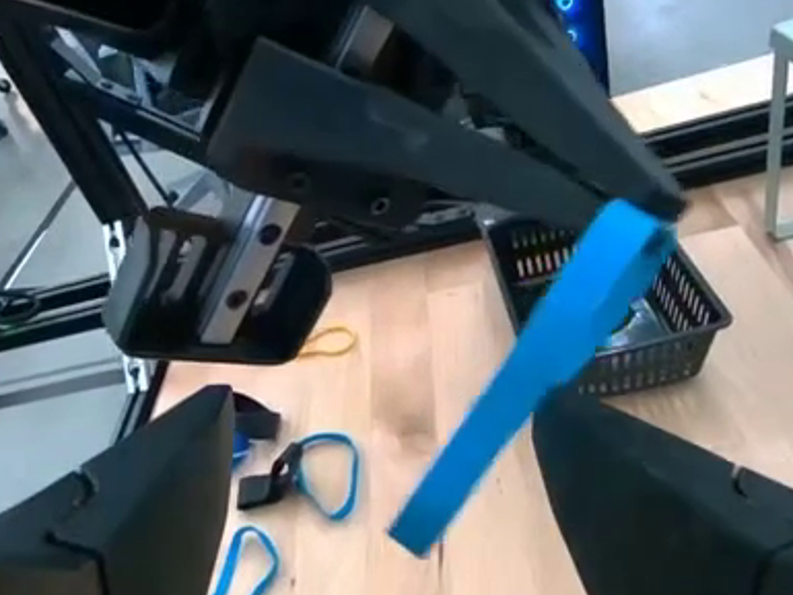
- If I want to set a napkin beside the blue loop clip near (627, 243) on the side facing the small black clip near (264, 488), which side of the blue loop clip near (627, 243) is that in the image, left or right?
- Left
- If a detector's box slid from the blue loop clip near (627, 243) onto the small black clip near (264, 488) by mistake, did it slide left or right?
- Left
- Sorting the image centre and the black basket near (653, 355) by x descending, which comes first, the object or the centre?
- The object
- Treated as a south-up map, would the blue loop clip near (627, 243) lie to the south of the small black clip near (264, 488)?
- Yes
